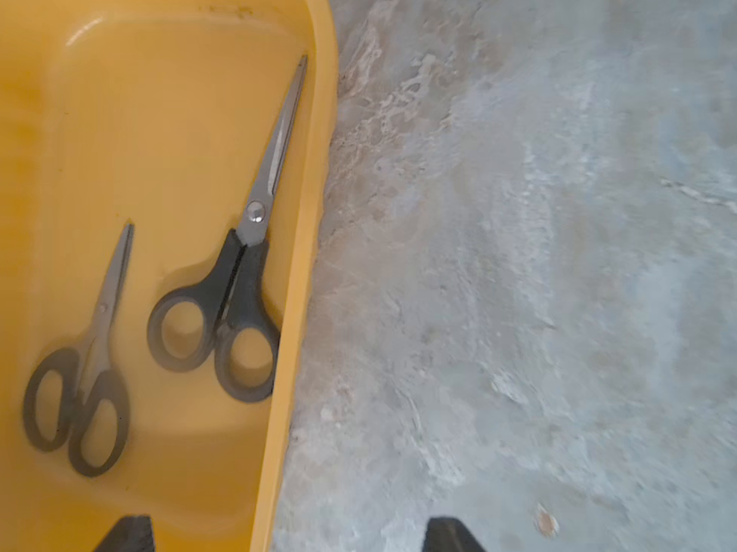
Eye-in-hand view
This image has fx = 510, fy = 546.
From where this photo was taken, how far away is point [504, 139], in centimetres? About 20.8 cm.
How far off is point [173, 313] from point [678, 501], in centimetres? ~21.6 cm
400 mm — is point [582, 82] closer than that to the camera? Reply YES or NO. YES.
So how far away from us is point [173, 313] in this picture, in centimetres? The depth is 23.3 cm.
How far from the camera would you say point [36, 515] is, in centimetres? I'd say 22.9 cm.
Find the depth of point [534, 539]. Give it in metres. Somewhere near 0.224 m.
